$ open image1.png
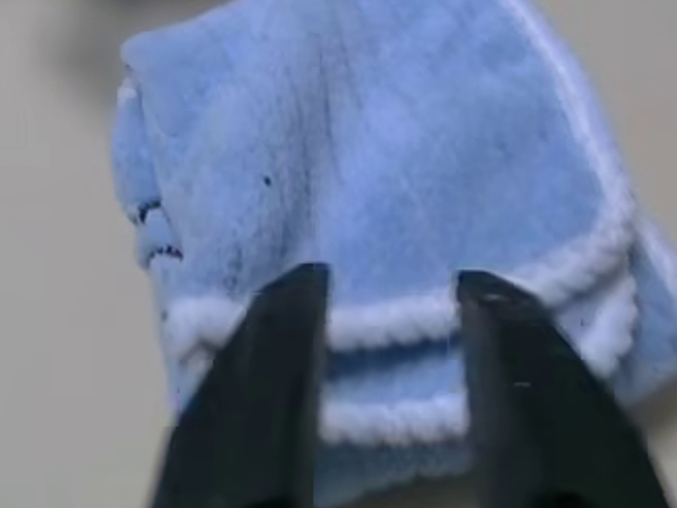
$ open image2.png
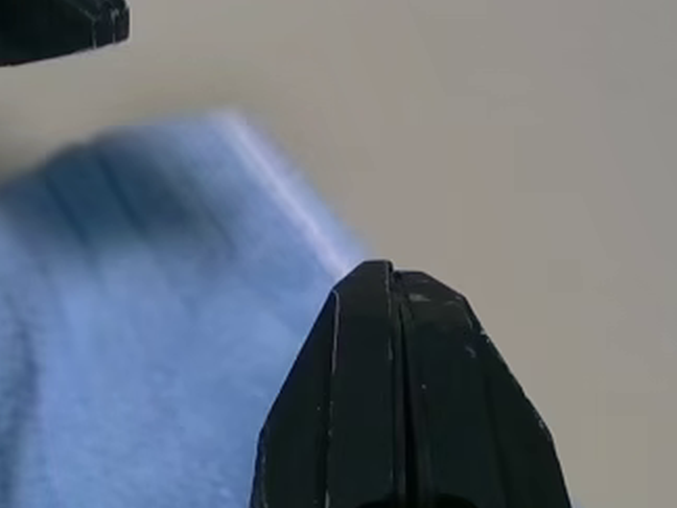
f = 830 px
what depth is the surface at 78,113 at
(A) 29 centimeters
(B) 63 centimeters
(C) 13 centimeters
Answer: (A) 29 centimeters
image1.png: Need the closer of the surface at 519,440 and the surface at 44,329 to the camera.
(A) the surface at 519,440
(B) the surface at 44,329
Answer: (A) the surface at 519,440
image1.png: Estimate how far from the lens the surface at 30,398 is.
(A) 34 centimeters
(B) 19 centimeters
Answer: (B) 19 centimeters
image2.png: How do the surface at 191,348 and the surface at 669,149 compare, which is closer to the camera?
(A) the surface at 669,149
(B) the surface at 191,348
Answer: (B) the surface at 191,348
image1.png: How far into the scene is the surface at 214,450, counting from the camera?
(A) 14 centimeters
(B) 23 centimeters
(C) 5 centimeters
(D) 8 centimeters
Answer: (D) 8 centimeters
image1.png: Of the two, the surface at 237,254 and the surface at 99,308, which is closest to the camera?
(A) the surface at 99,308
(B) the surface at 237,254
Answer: (B) the surface at 237,254
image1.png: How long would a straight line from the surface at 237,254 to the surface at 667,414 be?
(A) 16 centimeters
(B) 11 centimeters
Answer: (B) 11 centimeters
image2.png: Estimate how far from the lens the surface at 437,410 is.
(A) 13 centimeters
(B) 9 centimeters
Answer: (B) 9 centimeters
